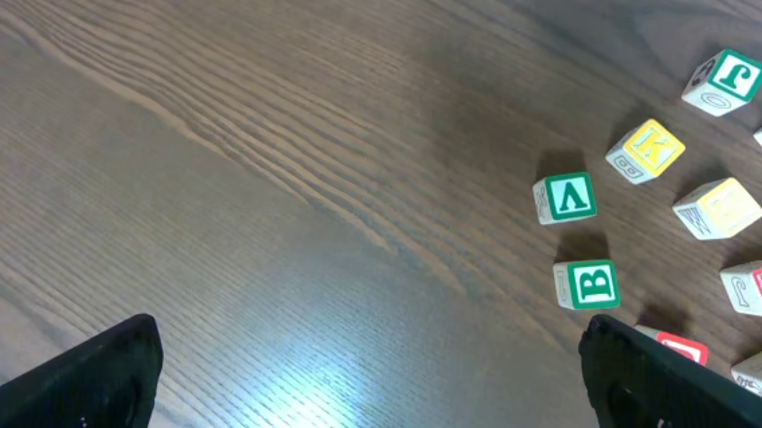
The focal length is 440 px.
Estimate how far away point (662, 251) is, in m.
0.309
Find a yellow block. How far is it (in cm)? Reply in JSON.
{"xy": [654, 146], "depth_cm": 29.2}
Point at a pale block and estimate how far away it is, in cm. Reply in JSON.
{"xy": [717, 211], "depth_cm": 28.1}
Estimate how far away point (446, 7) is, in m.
0.359
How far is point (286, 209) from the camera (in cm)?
34.3
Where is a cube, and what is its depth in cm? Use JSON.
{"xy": [722, 86], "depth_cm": 29.5}
